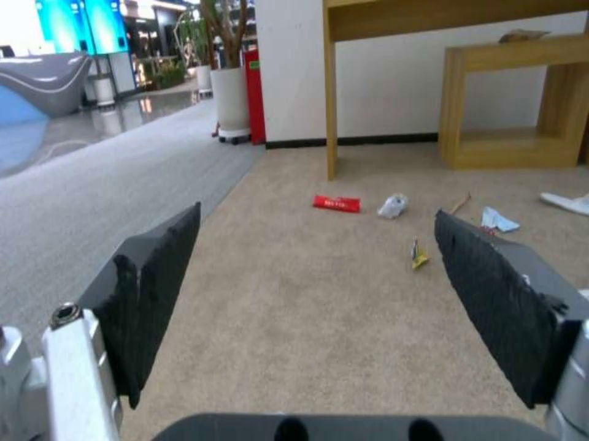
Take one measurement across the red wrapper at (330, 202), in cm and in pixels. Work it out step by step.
Physical size ~ 21.3 cm
Opposite edges: (313, 201), (360, 206)
Size in pixels = sqrt((360 - 313)**2 + (206 - 201)**2) = 47 px
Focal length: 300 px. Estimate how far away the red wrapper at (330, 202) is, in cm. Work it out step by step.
Depth = focal length * physical size / size in pixels = 300 * 21.3 / 47 = 136.0 cm
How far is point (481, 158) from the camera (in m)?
1.561
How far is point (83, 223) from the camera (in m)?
1.548
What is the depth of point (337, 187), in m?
1.572
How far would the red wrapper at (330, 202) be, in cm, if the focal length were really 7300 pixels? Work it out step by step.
Depth = focal length * physical size / size in pixels = 7300 * 21.3 / 47 = 3308.3 cm
